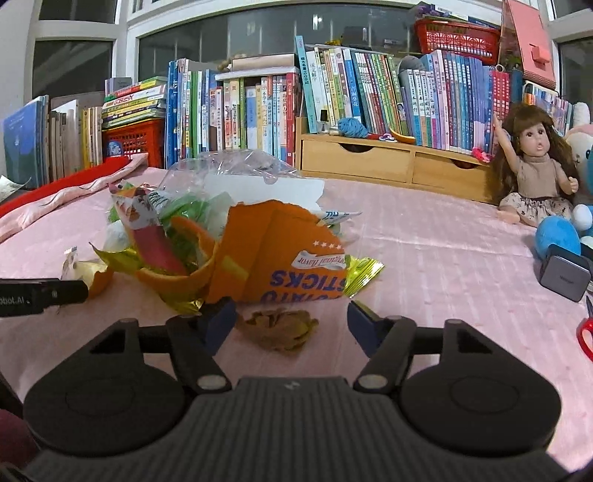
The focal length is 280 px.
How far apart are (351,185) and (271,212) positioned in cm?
38.6

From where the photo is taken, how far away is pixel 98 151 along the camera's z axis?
616mm

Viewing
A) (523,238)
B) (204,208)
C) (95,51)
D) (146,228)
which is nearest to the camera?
(146,228)

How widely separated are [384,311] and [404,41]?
82.9cm

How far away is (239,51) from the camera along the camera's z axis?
0.773 meters

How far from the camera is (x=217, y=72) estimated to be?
22.72 inches

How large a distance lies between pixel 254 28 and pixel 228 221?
35.67 inches

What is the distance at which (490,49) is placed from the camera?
0.393 meters

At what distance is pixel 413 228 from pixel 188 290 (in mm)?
285

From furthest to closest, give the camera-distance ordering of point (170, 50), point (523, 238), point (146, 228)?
point (170, 50) → point (523, 238) → point (146, 228)

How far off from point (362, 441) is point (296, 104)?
613mm

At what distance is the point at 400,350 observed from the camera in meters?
0.069

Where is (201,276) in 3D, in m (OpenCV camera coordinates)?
(-0.054, 0.023, 0.155)

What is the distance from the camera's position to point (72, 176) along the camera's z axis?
463mm

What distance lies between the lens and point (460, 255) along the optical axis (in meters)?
0.272

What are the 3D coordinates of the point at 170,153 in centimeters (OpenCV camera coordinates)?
(-32.1, -21.9, 64.9)

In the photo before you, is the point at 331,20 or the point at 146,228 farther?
the point at 331,20

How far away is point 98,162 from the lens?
62.6 cm

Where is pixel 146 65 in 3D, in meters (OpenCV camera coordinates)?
(-0.580, -0.676, 0.821)

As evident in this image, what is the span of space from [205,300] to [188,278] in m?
0.034

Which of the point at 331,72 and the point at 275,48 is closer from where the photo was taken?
the point at 331,72

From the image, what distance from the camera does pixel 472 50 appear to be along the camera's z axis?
415 mm

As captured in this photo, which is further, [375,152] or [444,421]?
[375,152]
